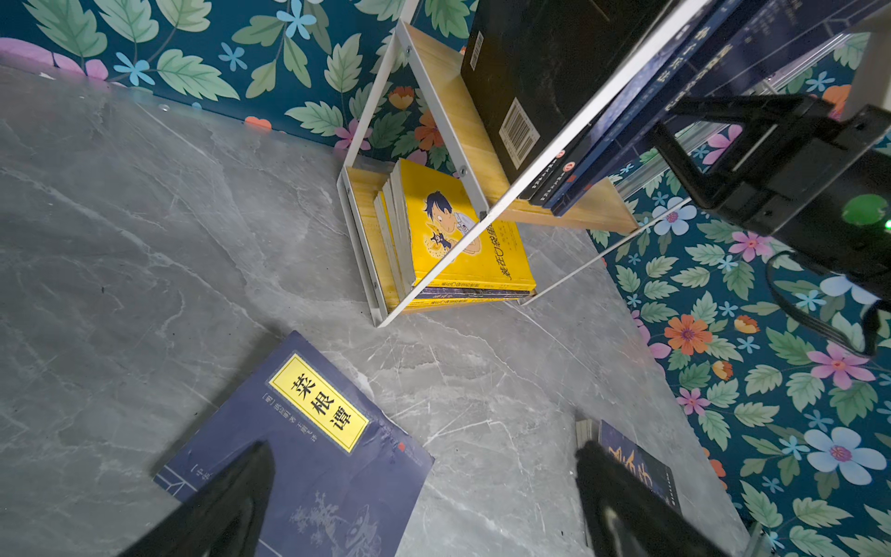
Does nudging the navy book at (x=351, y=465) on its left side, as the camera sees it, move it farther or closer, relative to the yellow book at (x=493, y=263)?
Closer
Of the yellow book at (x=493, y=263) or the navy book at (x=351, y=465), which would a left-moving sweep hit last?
The navy book
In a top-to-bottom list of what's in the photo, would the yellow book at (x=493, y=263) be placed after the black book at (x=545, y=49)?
Yes
